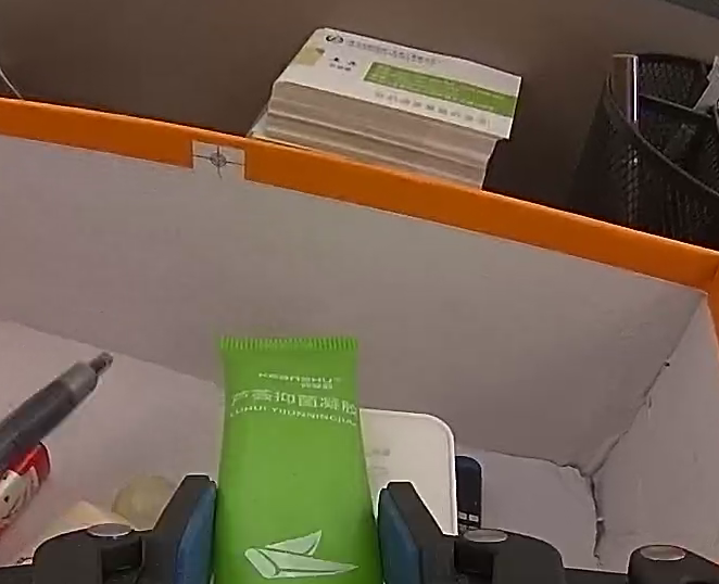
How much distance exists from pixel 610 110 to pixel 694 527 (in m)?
0.152

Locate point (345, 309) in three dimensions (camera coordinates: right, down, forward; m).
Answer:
(-0.004, 0.005, 0.245)

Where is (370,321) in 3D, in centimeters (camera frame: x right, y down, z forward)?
(0.3, 0.9, 24.6)

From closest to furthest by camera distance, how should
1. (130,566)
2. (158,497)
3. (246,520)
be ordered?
(130,566) → (246,520) → (158,497)

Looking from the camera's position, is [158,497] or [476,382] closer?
[158,497]

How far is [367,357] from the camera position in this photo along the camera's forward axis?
25.7cm

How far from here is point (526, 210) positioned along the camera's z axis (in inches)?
8.25

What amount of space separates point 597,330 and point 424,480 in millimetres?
71

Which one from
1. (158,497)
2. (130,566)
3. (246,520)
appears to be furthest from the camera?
(158,497)

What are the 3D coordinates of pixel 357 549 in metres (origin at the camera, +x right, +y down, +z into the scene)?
(0.000, 0.043, 0.132)

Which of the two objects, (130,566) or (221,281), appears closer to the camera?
(130,566)

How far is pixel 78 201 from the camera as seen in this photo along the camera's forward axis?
0.237m

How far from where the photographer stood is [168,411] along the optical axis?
274 millimetres

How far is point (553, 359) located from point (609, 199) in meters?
0.075

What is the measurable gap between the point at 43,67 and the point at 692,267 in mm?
340

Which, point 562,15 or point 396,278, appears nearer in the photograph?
point 396,278

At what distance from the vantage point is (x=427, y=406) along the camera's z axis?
269 mm

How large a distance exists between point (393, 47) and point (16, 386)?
0.691 feet

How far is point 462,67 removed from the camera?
33.8 centimetres

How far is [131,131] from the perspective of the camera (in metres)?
0.218

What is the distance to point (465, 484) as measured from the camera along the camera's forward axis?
258 mm

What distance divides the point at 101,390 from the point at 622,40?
9.80 inches

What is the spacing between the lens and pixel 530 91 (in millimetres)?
343
